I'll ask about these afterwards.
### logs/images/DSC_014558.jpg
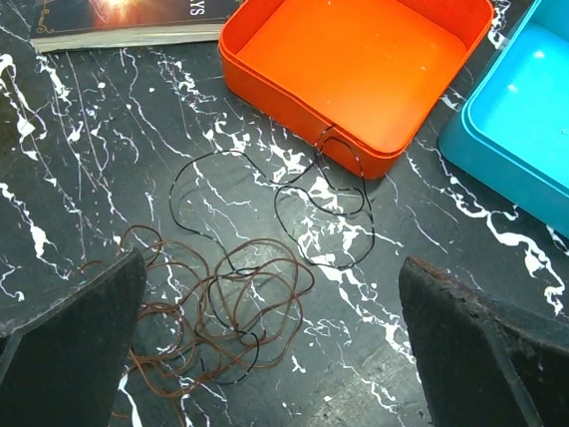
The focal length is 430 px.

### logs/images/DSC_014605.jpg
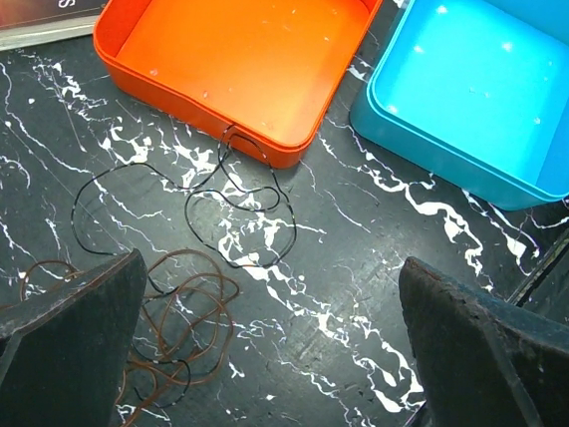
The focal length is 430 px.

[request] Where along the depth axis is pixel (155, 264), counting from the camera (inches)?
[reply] Around 13.7 inches.
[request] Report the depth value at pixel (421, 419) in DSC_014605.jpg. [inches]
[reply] Around 14.1 inches.
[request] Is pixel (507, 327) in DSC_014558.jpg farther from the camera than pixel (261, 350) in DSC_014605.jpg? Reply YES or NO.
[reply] NO.
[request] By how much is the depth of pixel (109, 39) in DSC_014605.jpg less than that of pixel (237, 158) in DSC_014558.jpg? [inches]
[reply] 2.1 inches.
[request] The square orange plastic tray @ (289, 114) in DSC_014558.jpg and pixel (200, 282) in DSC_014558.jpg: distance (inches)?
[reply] Around 6.4 inches.
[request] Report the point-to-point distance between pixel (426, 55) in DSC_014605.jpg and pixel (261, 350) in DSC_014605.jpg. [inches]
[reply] Around 12.0 inches.
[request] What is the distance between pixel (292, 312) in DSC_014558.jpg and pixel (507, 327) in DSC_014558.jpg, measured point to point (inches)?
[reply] Around 11.2 inches.
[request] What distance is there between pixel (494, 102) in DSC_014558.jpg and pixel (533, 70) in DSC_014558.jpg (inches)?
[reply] Around 2.3 inches.
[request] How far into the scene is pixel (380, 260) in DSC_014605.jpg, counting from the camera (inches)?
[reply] Around 14.7 inches.
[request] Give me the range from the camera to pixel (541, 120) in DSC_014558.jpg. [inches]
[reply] Around 16.2 inches.
